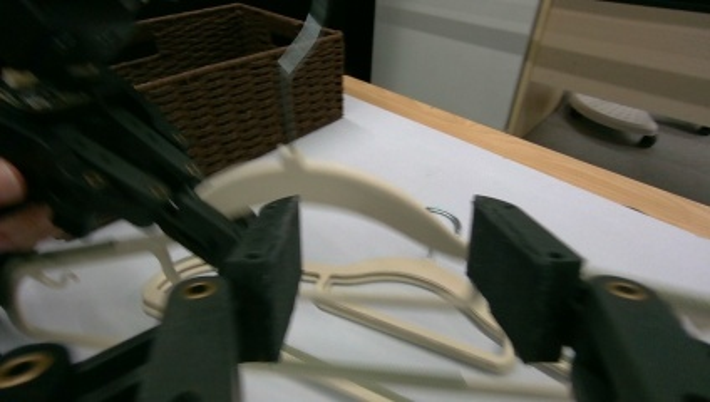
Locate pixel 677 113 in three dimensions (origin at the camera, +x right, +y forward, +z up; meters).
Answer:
(1.011, 1.131, 0.274)

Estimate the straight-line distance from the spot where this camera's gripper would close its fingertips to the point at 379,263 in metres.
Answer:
0.22

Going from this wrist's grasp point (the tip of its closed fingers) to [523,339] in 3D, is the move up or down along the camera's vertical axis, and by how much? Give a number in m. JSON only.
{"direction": "down", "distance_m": 0.024}

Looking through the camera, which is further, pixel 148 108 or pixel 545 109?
pixel 545 109

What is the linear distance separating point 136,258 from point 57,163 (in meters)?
0.23

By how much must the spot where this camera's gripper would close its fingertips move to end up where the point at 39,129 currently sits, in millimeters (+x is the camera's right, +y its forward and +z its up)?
(-128, 25, 33)

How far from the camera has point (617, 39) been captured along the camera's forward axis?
3.783 feet

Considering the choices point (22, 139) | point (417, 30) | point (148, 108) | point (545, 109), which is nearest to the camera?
point (22, 139)

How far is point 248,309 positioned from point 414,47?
1688 millimetres

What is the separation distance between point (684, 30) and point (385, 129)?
3.640 feet

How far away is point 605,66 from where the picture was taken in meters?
1.21

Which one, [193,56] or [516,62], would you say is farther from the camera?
[516,62]

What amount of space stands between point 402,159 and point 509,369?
0.27 meters

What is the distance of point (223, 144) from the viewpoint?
1.360 ft

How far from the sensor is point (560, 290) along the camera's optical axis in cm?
7.3

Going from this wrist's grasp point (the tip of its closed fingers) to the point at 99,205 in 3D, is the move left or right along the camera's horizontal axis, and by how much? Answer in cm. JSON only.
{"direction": "left", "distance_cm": 10.7}

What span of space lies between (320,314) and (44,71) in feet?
0.73

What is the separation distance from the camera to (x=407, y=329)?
0.27 m

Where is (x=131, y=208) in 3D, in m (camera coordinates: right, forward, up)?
(-0.093, 0.151, -0.003)

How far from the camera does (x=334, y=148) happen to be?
18.77 inches

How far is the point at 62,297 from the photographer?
300mm

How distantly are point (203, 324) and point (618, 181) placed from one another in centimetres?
52.3

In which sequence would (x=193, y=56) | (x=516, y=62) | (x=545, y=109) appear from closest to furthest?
(x=193, y=56), (x=516, y=62), (x=545, y=109)

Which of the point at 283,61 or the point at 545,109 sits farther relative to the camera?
the point at 545,109

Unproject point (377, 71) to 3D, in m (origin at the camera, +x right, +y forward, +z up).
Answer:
(0.113, 1.772, 0.630)

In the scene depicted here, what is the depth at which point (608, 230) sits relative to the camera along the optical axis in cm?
35.4

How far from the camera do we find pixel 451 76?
1549 millimetres
